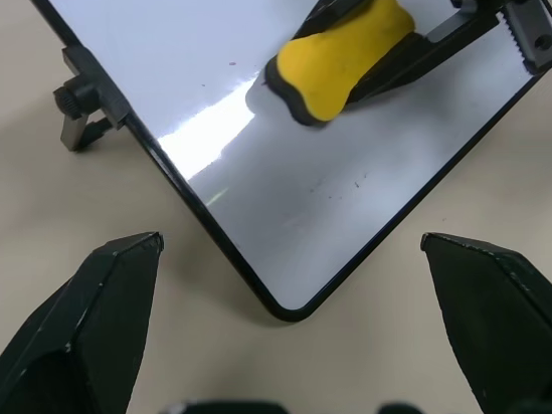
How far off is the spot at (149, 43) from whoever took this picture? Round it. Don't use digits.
Fifteen centimetres
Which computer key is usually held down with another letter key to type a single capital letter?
The Shift key
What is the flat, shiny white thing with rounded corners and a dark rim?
It looks like a small whiteboard.
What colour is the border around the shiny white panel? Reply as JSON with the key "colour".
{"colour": "black"}
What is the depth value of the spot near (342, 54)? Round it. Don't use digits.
Seventeen centimetres
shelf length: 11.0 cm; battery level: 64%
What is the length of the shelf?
11.0 cm
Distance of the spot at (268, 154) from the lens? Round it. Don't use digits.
Seventeen centimetres
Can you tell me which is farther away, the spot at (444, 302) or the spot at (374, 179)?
The spot at (374, 179)
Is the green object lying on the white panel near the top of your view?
It's yellow and black, not green.
